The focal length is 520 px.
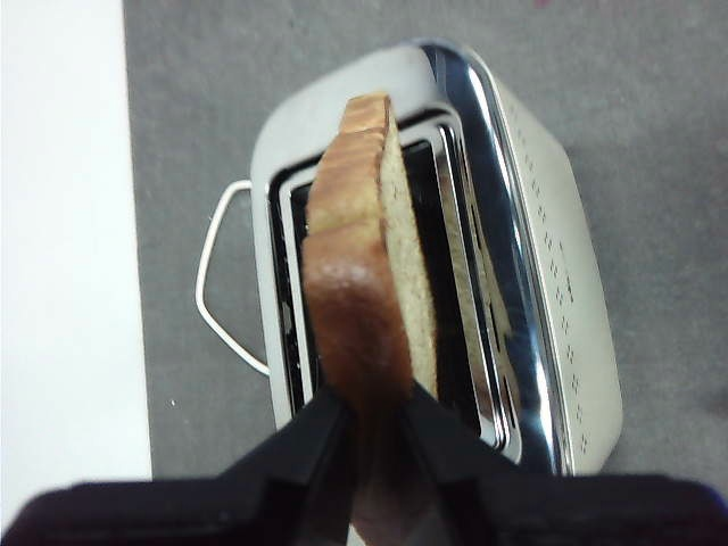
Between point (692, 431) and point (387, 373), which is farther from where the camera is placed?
point (692, 431)

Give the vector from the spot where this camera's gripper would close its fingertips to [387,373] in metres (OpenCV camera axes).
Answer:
(0.003, -0.007, -0.032)

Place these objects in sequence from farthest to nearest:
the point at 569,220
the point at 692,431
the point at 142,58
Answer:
the point at 142,58 > the point at 692,431 > the point at 569,220

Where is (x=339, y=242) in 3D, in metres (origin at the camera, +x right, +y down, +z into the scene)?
(-0.006, -0.006, 0.099)

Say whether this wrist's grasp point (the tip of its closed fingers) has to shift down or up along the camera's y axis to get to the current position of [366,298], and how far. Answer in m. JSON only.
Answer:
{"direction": "up", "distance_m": 0.022}

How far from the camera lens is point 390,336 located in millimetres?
98

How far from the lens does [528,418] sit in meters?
0.210

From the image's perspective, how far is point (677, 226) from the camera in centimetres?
34.4

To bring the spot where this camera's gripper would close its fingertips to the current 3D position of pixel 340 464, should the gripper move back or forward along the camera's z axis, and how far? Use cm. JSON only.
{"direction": "back", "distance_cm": 2.8}

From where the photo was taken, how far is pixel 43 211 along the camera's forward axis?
57.2 centimetres

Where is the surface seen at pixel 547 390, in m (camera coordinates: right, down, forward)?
(0.071, 0.047, 0.209)

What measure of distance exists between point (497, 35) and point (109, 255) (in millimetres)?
496

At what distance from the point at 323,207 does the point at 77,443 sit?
581mm

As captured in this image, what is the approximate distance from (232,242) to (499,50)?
33.3cm

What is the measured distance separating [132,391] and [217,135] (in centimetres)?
31.9

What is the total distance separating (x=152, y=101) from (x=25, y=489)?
459 millimetres

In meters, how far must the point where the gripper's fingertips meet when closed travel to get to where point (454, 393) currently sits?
0.106

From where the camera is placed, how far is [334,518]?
0.102m

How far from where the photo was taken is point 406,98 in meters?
0.252

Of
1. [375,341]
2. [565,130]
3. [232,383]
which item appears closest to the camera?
[375,341]

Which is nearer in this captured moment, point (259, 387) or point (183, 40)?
point (259, 387)

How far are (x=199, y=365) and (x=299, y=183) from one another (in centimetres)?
37.9

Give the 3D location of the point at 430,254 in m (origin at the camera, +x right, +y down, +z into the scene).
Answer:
(0.027, -0.009, 0.237)

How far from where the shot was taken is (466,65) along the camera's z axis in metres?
0.237

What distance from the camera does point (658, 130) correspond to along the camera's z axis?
35.1 cm

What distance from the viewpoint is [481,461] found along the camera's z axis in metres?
0.083
